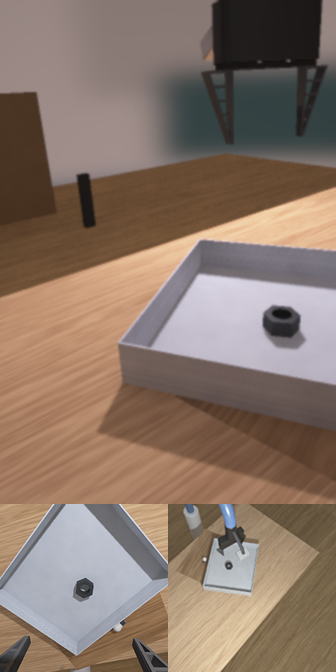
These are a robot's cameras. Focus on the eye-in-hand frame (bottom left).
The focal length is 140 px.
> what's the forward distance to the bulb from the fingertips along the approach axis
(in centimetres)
21.5 centimetres in the pointing direction.
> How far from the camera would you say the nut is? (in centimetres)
33.3 centimetres from the camera.
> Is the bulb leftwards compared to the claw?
Nope.
